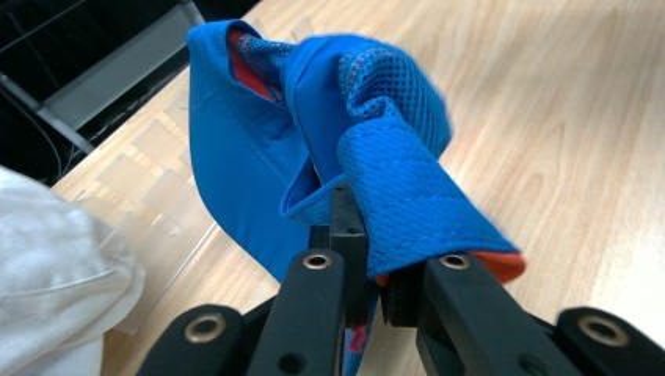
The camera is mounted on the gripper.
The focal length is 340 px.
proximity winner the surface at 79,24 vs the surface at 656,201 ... The surface at 656,201
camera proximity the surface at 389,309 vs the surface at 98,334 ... The surface at 389,309
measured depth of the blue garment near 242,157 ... 17.6cm
